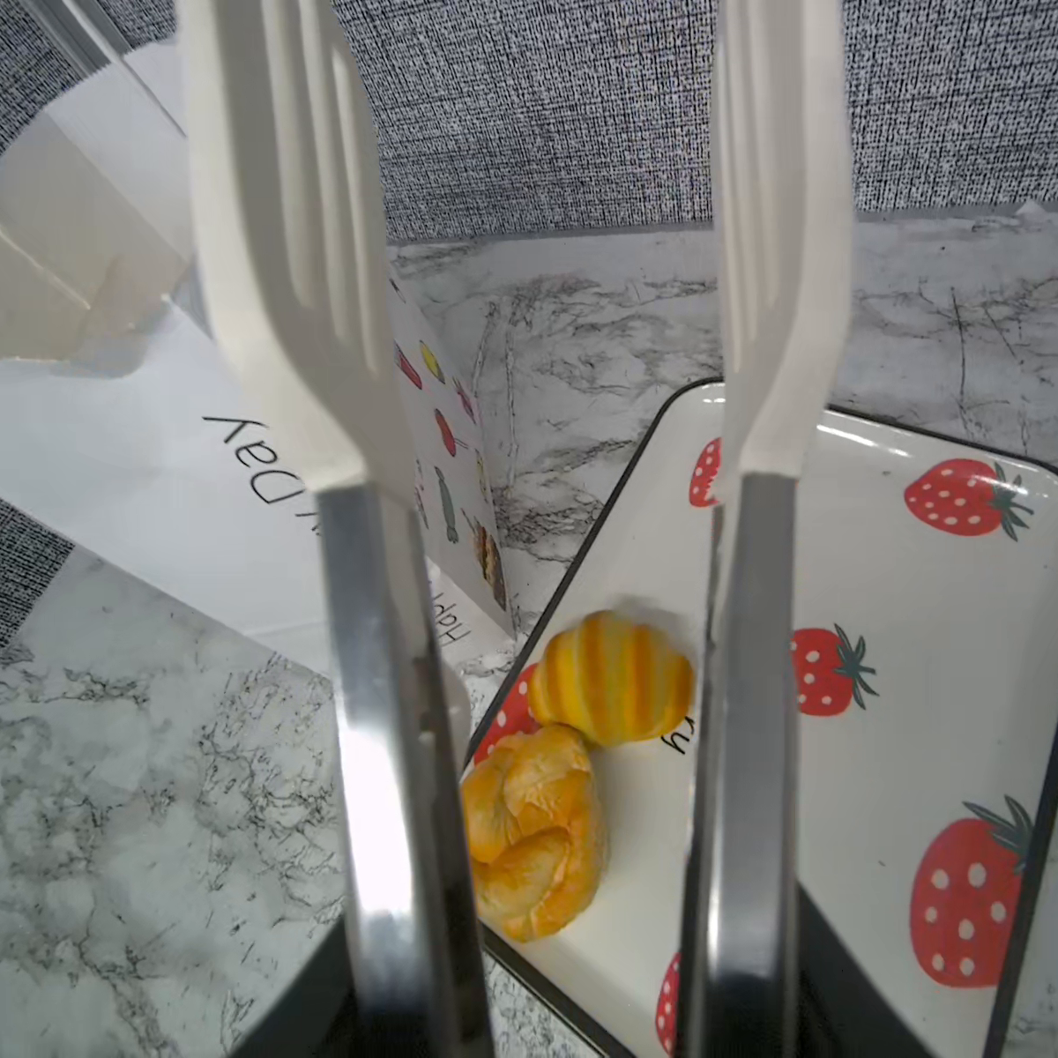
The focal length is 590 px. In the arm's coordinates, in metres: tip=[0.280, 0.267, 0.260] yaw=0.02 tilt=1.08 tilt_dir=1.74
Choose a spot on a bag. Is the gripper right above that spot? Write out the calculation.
Bag: pixel (132, 439)
Spot straight below the gripper: (715, 907)
Offset right in the image ≈ -0.161 m
Offset up in the image ≈ 0.122 m
Image right, in the arm's axes = (cos(yaw), sin(yaw)) = (cos(0.02), sin(0.02)) = (1.000, 0.020)
Image up, in the arm's axes = (-sin(yaw), cos(yaw)) = (-0.020, 1.000)
Move = offset right * image right + offset up * image up = -0.161 * (1.000, 0.020) + 0.122 * (-0.020, 1.000) = (-0.163, 0.119) m
Goal = tip + move = (0.280, 0.267) + (-0.163, 0.119) = (0.117, 0.386) m
Distance to move = sqrt((-0.163)^2 + 0.119^2) = 0.202 m
Lined up (within 0.02 m)? 0.202 >= 0.02, so no
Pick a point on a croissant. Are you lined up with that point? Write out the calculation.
Croissant: pixel (613, 677)
Spot straight below the gripper: (715, 907)
Offset right in the image ≈ -0.036 m
Offset up in the image ≈ 0.095 m
Image right, in the arm's axes = (cos(yaw), sin(yaw)) = (cos(0.02), sin(0.02)) = (1.000, 0.020)
Image up, in the arm's axes = (-sin(yaw), cos(yaw)) = (-0.020, 1.000)
Move = offset right * image right + offset up * image up = -0.036 * (1.000, 0.020) + 0.095 * (-0.020, 1.000) = (-0.038, 0.094) m
Goal = tip + move = (0.280, 0.267) + (-0.038, 0.094) = (0.242, 0.361) m
Distance to move = sqrt((-0.038)^2 + 0.094^2) = 0.101 m
Lined up (within 0.02 m)? 0.101 >= 0.02, so no
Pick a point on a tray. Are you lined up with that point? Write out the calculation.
Tray: pixel (957, 642)
Spot straight below the gripper: (715, 907)
Offset right in the image ≈ 0.143 m
Offset up in the image ≈ 0.110 m
Image right, in the arm's axes = (cos(yaw), sin(yaw)) = (cos(0.02), sin(0.02)) = (1.000, 0.020)
Image up, in the arm's axes = (-sin(yaw), cos(yaw)) = (-0.020, 1.000)
Move = offset right * image right + offset up * image up = 0.143 * (1.000, 0.020) + 0.110 * (-0.020, 1.000) = (0.141, 0.113) m
Goal = tip + move = (0.280, 0.267) + (0.141, 0.113) = (0.421, 0.380) m
Distance to move = sqrt(0.141^2 + 0.113^2) = 0.181 m
Lined up (within 0.02 m)? 0.181 >= 0.02, so no
